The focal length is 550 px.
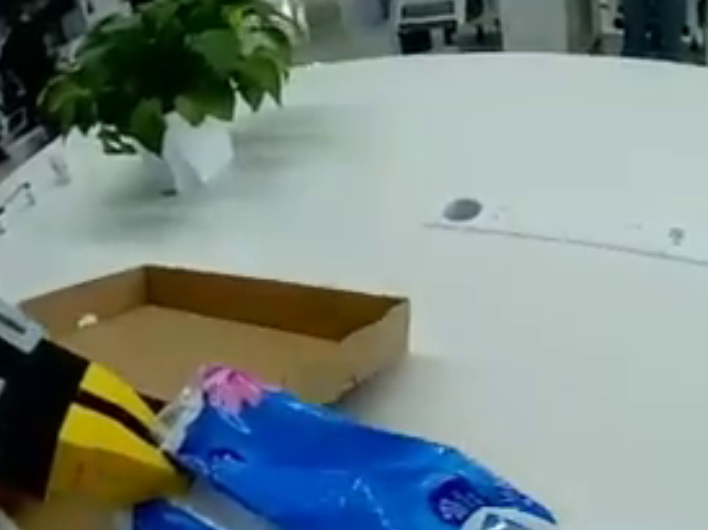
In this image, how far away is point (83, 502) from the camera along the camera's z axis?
0.463 ft

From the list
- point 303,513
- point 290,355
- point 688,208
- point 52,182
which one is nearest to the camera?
point 303,513

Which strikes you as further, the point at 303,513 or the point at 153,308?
the point at 153,308

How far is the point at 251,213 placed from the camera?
678mm

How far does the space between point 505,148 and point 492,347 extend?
341mm

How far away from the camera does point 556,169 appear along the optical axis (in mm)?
575

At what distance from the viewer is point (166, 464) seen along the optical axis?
0.160 metres

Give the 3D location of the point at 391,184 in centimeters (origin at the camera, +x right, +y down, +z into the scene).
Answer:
(4.2, -9.4, 63.4)

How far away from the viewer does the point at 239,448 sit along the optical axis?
0.157 metres

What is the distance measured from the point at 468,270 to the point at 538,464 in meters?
0.205

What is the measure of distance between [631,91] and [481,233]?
0.440 meters

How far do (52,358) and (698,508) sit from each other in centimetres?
32.1

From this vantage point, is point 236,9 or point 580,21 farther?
point 580,21

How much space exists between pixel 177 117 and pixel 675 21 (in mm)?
2532

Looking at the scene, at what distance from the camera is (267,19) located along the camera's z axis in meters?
0.755

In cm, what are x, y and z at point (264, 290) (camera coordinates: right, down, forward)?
(-7.4, 2.0, 44.6)

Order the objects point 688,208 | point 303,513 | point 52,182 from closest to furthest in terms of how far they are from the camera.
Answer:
point 303,513, point 688,208, point 52,182

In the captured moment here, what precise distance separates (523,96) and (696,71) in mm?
338

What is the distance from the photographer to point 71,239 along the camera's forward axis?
2.735 ft

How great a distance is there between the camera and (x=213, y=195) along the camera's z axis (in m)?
0.763

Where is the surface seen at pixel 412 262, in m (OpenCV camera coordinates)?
(0.053, -0.003, 0.497)

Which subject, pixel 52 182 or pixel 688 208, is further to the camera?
pixel 52 182

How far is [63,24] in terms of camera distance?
5.266 meters
